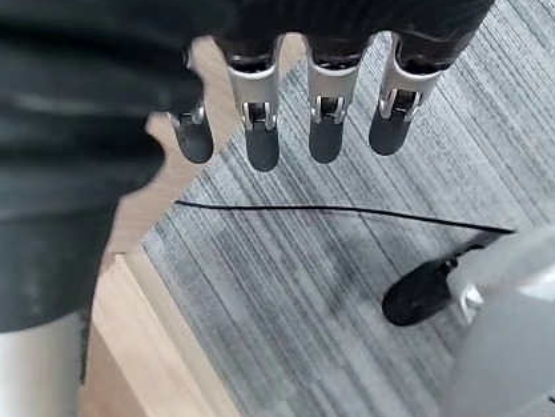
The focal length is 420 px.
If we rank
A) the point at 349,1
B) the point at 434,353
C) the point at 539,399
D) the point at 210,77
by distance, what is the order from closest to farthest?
the point at 349,1, the point at 539,399, the point at 210,77, the point at 434,353

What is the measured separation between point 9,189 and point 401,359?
2.098 ft

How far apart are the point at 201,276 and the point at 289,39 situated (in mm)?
375

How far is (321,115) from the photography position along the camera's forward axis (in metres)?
0.174

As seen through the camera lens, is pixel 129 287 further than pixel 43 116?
Yes

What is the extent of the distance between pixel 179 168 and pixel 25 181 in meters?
0.543

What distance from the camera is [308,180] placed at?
0.644 m

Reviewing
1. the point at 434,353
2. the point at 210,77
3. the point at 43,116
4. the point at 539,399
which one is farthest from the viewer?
the point at 434,353

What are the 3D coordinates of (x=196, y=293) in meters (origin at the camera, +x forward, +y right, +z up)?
(0.682, -0.136, -0.142)

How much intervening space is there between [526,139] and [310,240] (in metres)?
0.308

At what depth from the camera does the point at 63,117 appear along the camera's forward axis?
46mm

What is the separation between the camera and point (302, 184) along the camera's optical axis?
2.120ft

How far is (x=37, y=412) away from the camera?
57 millimetres

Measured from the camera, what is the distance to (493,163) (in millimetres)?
590

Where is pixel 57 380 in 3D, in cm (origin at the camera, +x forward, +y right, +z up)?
(5.9, -3.3, -2.6)

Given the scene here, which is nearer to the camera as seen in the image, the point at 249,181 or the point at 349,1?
the point at 349,1

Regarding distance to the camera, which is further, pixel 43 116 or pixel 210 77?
pixel 210 77

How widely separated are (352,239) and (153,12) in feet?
1.950

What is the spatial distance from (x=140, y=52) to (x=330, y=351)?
63.2cm

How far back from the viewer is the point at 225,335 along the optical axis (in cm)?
66.9

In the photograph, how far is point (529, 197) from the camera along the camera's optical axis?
57.9 centimetres

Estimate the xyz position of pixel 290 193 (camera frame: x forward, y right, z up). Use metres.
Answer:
(0.650, 0.019, 0.022)

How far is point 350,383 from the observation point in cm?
62.0
